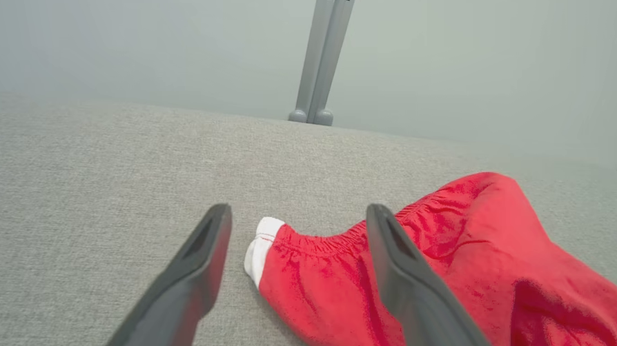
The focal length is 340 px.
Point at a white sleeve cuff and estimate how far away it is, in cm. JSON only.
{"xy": [269, 225], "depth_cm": 22.9}
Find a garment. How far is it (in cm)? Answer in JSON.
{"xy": [554, 316], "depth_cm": 16.3}
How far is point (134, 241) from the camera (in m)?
0.235
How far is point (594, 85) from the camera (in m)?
0.763
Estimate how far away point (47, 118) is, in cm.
34.0
